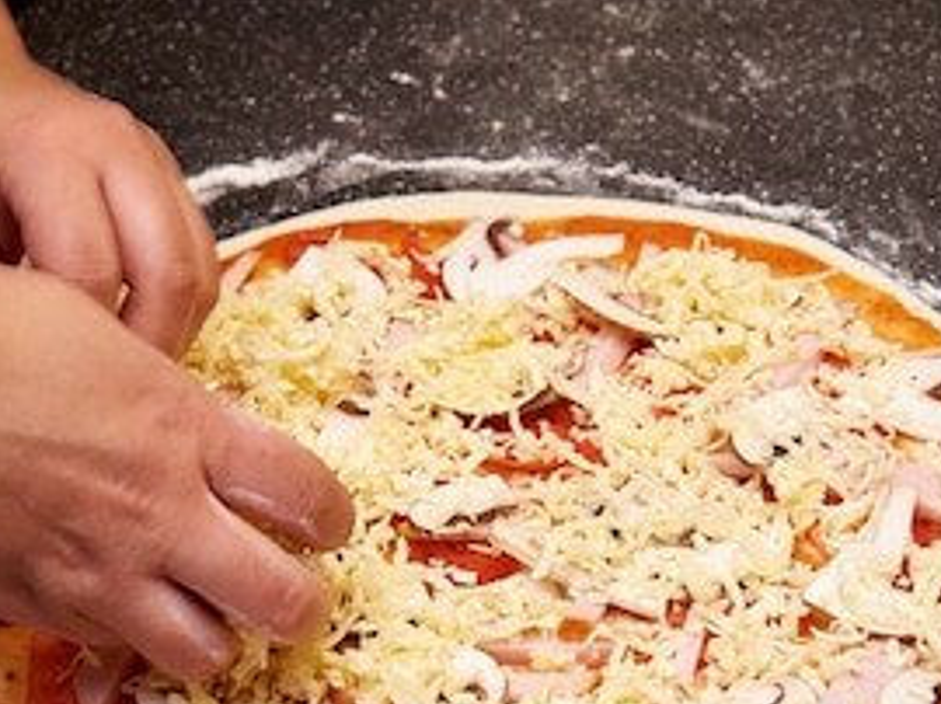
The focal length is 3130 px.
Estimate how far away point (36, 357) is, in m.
0.74
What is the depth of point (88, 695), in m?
0.83
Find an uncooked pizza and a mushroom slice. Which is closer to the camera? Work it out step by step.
Uncooked pizza: at (566, 625), depth: about 84.8 cm
Mushroom slice: at (514, 259), depth: about 95.6 cm
Comparison: 84.8 < 95.6
Closer to the camera: uncooked pizza
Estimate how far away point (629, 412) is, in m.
0.90
